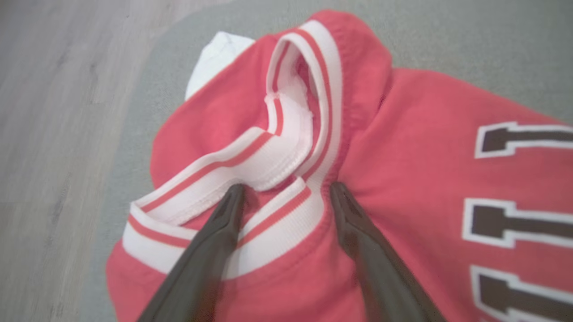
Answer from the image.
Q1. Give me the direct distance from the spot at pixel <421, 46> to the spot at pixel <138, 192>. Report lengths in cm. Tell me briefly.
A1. Around 25.9 cm, point to point.

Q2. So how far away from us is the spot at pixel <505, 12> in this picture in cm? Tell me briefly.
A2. 17.4 cm or so.

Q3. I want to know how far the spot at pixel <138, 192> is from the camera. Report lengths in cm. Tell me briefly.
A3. I'd estimate 17.7 cm.

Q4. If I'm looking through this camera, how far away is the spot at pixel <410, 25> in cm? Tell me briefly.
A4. Around 18.3 cm.

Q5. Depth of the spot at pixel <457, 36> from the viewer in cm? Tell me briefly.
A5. The camera is 17.1 cm from the spot at pixel <457, 36>.

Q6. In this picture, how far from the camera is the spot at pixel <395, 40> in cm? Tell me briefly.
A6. Approximately 18.0 cm.

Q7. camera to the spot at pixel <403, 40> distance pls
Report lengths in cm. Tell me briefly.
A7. The spot at pixel <403, 40> sits about 17.8 cm away.

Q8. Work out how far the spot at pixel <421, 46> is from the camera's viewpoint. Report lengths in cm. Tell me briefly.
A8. 17.3 cm or so.

